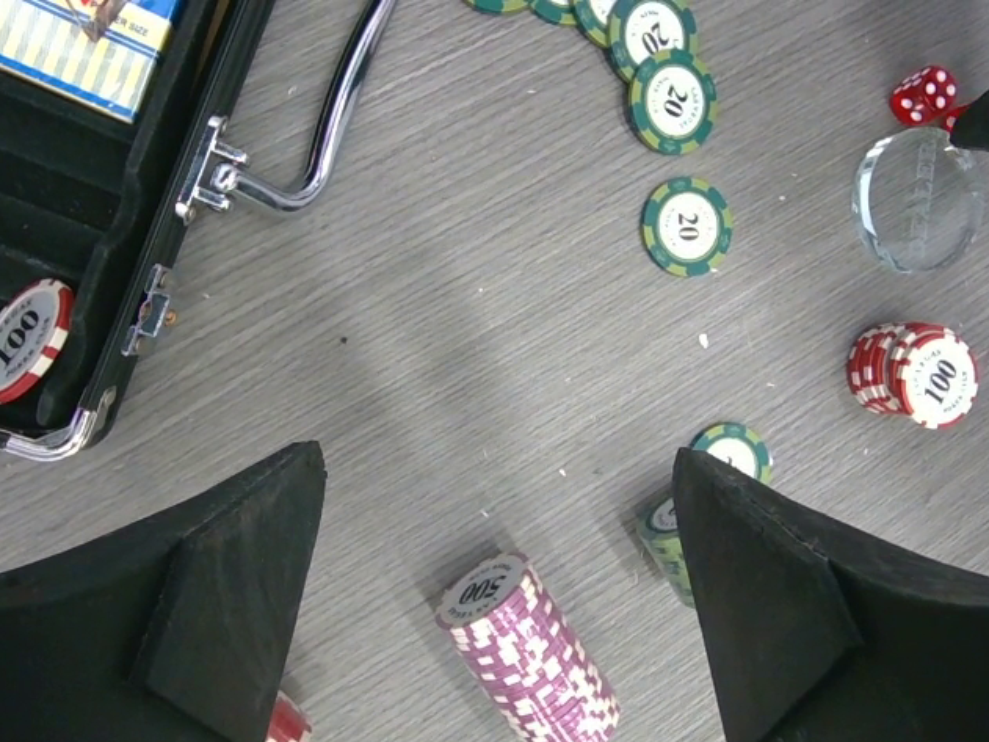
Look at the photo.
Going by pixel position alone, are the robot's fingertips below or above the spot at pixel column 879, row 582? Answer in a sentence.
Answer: In the image, the robot's fingertips are above the spot at pixel column 879, row 582.
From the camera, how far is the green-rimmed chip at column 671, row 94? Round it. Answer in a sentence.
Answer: That's 27 centimetres.
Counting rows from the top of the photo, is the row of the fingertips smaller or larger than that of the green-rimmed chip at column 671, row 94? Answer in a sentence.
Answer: The row number is larger for the fingertips.
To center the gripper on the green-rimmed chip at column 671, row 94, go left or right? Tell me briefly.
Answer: right
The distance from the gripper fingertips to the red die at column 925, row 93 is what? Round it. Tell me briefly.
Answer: Roughly 26 centimetres.
